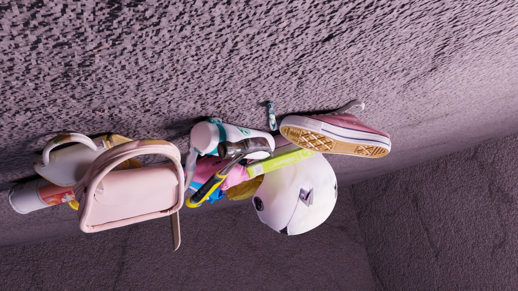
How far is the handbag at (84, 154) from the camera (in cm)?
66.8
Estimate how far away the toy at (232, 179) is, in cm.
93.3
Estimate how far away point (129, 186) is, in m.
0.601
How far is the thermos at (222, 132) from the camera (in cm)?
75.1
